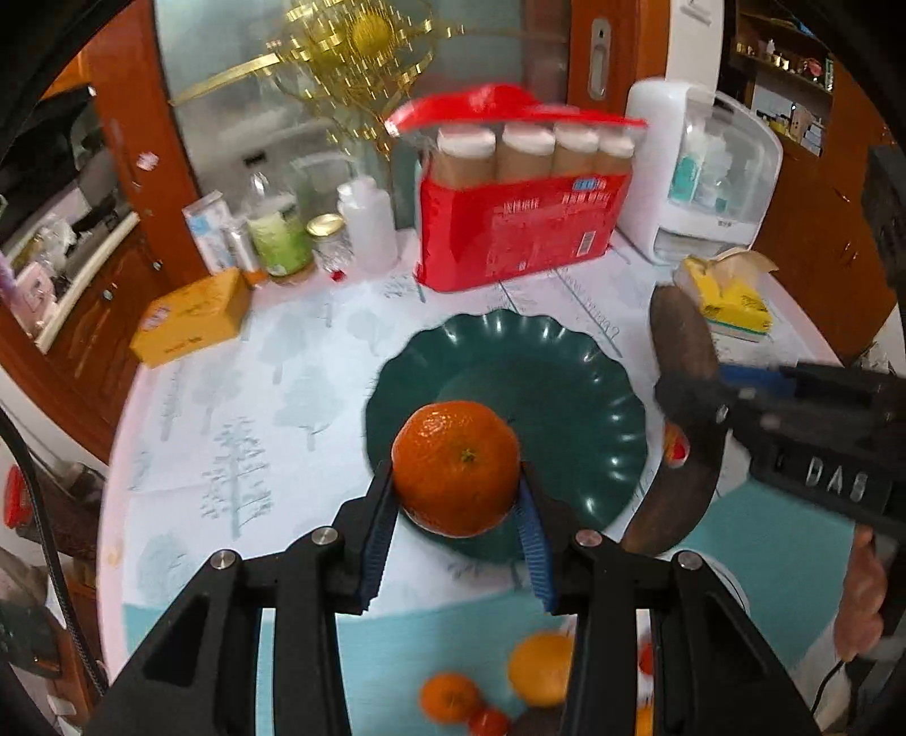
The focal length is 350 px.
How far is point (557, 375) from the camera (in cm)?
32.6
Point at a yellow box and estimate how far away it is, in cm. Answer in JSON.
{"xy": [193, 317], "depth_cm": 35.4}
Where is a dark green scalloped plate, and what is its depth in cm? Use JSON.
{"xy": [572, 397], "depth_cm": 31.1}
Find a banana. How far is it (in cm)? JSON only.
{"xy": [695, 476], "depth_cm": 12.6}
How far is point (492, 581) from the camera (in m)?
0.23
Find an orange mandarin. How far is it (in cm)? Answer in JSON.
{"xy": [456, 467], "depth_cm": 10.0}
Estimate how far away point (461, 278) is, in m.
0.40
